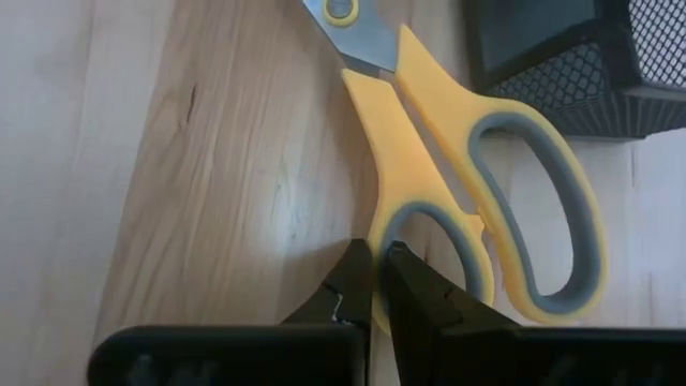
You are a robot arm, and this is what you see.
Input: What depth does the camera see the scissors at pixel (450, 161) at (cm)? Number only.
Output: 10.2
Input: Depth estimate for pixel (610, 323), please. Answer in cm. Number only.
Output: 15.6
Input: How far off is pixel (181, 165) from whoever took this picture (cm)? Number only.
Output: 9.5
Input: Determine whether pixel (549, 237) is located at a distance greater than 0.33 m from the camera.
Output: no
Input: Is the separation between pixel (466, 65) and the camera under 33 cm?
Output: yes
